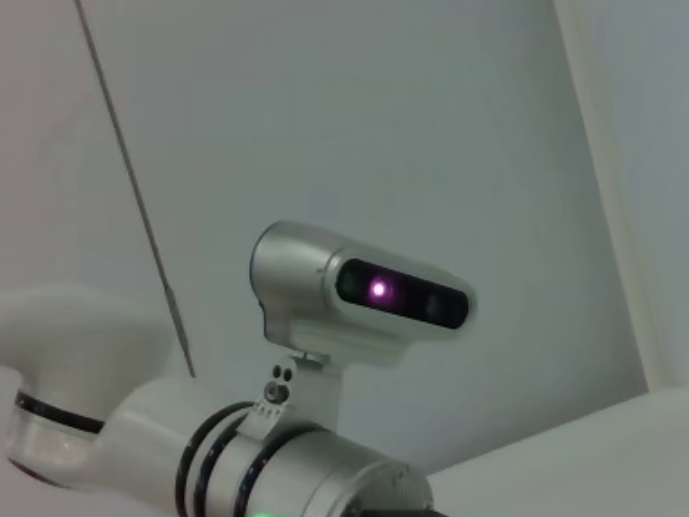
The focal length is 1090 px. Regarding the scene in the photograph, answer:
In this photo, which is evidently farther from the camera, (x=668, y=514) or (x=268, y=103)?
(x=268, y=103)

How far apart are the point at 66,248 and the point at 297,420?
37.3 centimetres

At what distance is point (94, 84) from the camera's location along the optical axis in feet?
2.541

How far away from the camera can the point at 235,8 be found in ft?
2.632

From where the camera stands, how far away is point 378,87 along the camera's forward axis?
84.3 cm

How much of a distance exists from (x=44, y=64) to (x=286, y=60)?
16.8 cm

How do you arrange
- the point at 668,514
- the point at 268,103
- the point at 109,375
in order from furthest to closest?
the point at 268,103, the point at 668,514, the point at 109,375

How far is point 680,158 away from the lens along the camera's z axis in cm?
81.1

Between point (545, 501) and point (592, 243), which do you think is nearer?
point (545, 501)

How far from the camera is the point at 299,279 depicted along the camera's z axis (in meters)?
0.444

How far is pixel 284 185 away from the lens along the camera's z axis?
0.824 m

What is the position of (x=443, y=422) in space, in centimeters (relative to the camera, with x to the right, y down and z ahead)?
(8.1, 13.4, 88.7)

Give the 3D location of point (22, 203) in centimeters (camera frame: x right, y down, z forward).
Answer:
(-21.5, -3.7, 76.4)

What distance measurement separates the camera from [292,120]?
0.822 m

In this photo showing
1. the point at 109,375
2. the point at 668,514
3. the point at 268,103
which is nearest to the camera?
the point at 109,375

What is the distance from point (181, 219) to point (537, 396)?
335mm

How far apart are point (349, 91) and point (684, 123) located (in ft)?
0.825

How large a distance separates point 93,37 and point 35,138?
0.080 m

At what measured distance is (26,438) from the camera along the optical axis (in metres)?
0.486

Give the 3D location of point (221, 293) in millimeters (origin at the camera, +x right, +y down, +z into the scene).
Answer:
(-90, 26, 814)

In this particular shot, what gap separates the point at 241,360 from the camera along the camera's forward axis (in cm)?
82.3

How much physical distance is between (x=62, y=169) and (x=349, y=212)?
21.0cm

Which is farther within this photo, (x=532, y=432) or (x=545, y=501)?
(x=532, y=432)
